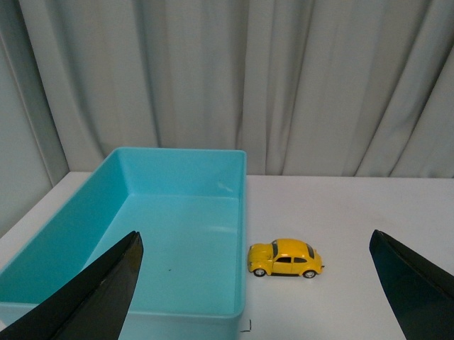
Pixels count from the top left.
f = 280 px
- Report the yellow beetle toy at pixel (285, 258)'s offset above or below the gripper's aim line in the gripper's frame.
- down 0.219 meters
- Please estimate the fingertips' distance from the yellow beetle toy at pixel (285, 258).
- approx 0.301 meters
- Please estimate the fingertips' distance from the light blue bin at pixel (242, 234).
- approx 0.235 meters
